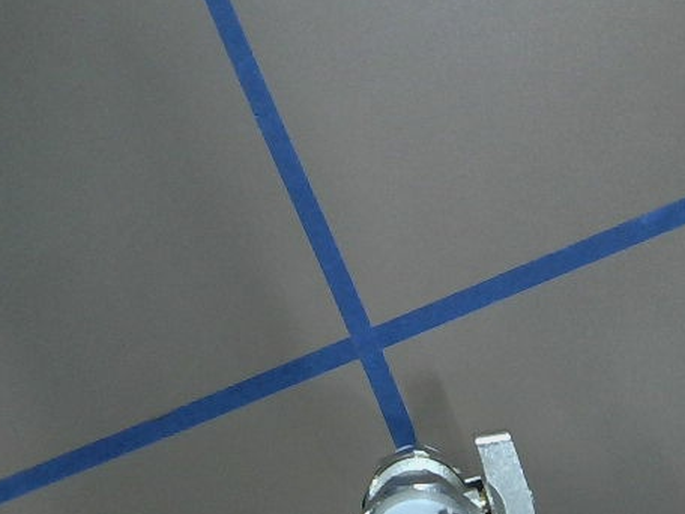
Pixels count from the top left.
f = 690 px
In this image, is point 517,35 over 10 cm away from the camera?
Yes.
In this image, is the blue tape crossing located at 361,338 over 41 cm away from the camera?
No.
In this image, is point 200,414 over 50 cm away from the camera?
No.
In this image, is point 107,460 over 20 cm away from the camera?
Yes.
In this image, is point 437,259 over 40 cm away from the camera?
No.
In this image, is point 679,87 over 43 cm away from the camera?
No.
